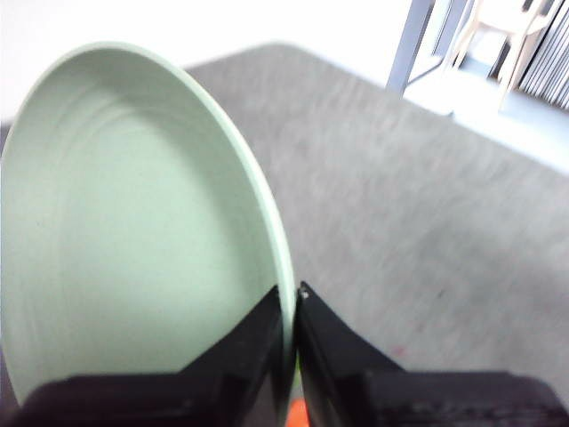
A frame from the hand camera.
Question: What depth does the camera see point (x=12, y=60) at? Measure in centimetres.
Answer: 47 centimetres.

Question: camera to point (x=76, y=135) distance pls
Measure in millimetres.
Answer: 184 millimetres.

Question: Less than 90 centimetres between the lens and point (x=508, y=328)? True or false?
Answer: True.

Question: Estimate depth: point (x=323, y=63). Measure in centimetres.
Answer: 79 centimetres.

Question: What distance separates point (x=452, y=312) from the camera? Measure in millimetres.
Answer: 406 millimetres.

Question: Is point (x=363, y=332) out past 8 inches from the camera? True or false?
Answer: True.

